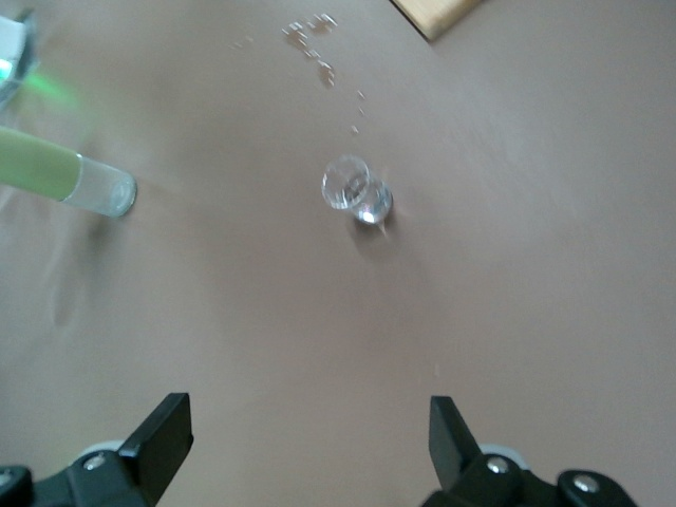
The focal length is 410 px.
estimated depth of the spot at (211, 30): 0.602 m
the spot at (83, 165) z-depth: 0.550 m
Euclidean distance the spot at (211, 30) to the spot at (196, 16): 0.054 m
